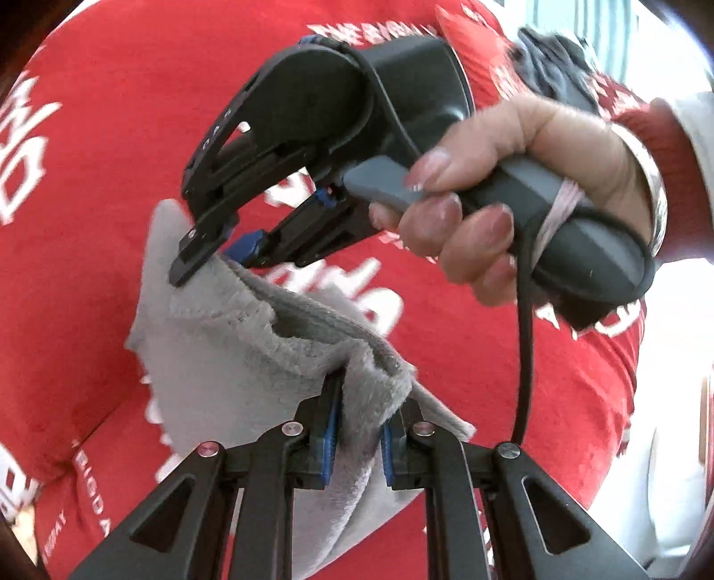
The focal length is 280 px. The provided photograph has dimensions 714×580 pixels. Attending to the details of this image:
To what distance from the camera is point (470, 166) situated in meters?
0.080

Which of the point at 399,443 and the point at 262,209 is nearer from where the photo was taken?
the point at 399,443

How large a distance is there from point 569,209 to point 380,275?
0.301m

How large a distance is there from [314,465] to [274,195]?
1.079 feet

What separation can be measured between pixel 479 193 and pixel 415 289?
0.266 meters

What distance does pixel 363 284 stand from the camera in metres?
0.359

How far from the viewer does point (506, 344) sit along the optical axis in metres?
0.280

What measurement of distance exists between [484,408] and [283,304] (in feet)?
0.706

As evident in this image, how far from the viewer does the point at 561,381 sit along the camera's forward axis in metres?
0.243

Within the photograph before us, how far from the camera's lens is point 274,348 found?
0.432 feet

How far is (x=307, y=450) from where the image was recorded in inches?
2.85

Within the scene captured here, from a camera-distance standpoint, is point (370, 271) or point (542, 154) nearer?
point (542, 154)

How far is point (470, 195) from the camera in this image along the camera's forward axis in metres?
0.087

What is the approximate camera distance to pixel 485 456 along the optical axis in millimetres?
67

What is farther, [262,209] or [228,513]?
[262,209]

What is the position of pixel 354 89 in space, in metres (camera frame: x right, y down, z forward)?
(-0.002, -0.087, 0.086)

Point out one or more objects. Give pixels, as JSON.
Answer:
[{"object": "bracelet", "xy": [656, 196]}, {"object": "black cable", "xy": [525, 348]}, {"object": "red cover", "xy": [112, 147]}, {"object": "grey garment", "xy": [232, 339]}]

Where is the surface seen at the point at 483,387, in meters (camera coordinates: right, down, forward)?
(0.126, 0.085, 0.252)
